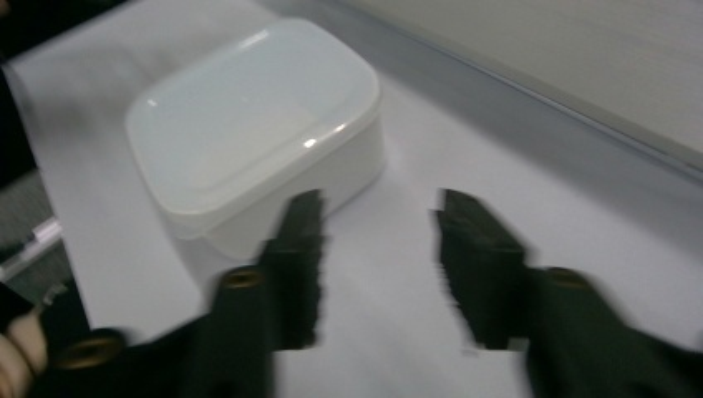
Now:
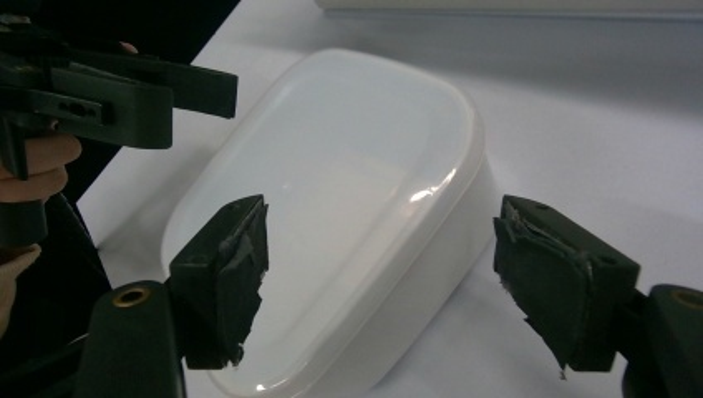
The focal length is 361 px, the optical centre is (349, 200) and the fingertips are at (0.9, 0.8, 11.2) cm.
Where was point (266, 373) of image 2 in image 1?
[188, 203]
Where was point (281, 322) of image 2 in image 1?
[206, 181]
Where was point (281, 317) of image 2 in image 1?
[206, 178]
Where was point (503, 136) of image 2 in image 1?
[400, 125]
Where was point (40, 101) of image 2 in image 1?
out of view
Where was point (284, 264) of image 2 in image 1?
[220, 148]
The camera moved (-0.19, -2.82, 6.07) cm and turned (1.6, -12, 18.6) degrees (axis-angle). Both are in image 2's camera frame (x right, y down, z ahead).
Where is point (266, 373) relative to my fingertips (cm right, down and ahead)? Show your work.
Match in image 1: (188, 203)
Lens distortion: small
With the camera's turn undone = (188, 203) rotated by (-1.6, 12, -18.6) degrees = (281, 249)
Shift in y = 249 - 373 = -124 px
Pixels from centre = 249 - 200 = 49 px
Depth = (focal length · move down - pixels from centre · move ahead) / shift = (361 · (-2.82) - 49 · 6.07) / (-124) = (-1018.02 - 297.43) / (-124) = -1315.45 / (-124) = 10.6 cm
Right of the camera = (x - centre x) · depth / focal length = (266 - 349) · 10.6 / 361 = -2.4 cm
Down from the camera = (y - centre y) · depth / focal length = (373 - 200) · 10.6 / 361 = 5.1 cm
From the fingertips = (right, down, depth) - fingertips = (-2.4, 5.1, 10.6) - (0.9, 0.8, 11.2) = (-3.3, 4.3, -0.6) cm
Would the fingertips close on that exact spot? no
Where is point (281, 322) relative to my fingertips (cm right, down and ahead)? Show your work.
Match in image 1: (206, 181)
Lens distortion: small
With the camera's turn undone = (206, 181) rotated by (-1.6, 12, -18.6) degrees = (290, 224)
Shift in y = 224 - 322 = -98 px
Pixels from centre = 224 - 200 = 24 px
Depth = (focal length · move down - pixels from centre · move ahead) / shift = (361 · (-2.82) - 24 · 6.07) / (-98) = (-1018.02 - 145.68) / (-98) = -1163.7 / (-98) = 11.9 cm
Right of the camera = (x - centre x) · depth / focal length = (281 - 349) · 11.9 / 361 = -2.2 cm
Down from the camera = (y - centre y) · depth / focal length = (322 - 200) · 11.9 / 361 = 4.0 cm
From the fingertips = (right, down, depth) - fingertips = (-2.2, 4.0, 11.9) - (0.9, 0.8, 11.2) = (-3.1, 3.2, 0.7) cm
Would the fingertips close on that exact spot? no
